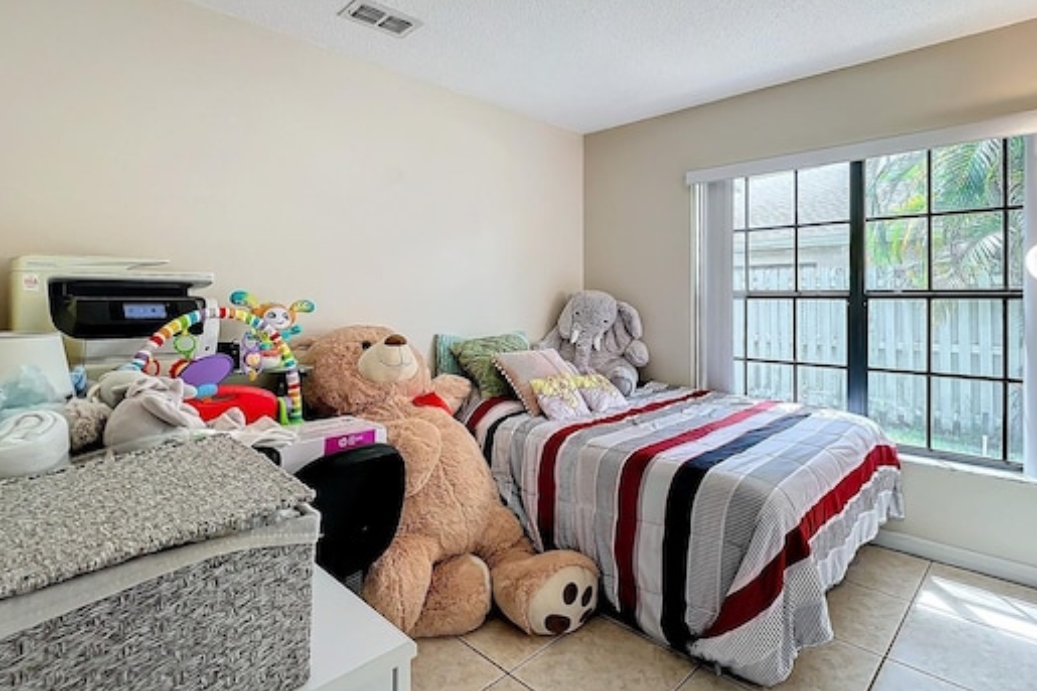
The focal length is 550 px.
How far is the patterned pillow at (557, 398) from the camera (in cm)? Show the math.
Edge pixels: (530, 381), (591, 415)
Real size ≈ 33.6 cm
Size in pixels = √((591 - 530)² + (415 - 381)²) = 70 px
Distance from the camera = focal length · real size / size in pixels = 550 · 33.6 / 70 = 264.0 cm
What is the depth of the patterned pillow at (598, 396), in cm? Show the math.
Edge pixels: (576, 377), (626, 406)
Real size ≈ 30.0 cm
Size in pixels = √((626 - 576)² + (406 - 377)²) = 58 px
Distance from the camera = focal length · real size / size in pixels = 550 · 30.0 / 58 = 284.5 cm
